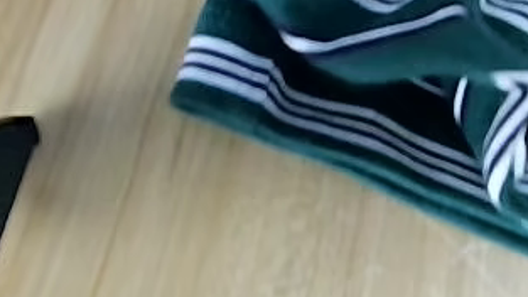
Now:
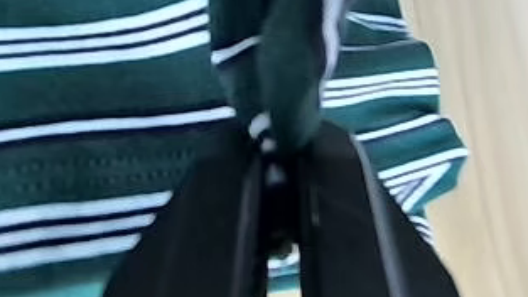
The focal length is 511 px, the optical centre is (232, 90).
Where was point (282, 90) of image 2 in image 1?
moved
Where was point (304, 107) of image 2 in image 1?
moved
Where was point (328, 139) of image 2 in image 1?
on the gripper
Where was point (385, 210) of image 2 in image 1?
on the gripper
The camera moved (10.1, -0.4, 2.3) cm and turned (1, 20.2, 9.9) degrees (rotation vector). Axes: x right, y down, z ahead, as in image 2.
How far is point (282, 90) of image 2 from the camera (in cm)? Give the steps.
In image 1: it moved, so can't triangulate
Depth ≈ 7.1 cm
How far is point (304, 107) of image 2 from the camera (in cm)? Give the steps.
In image 1: it moved, so can't triangulate
Depth ≈ 7.1 cm
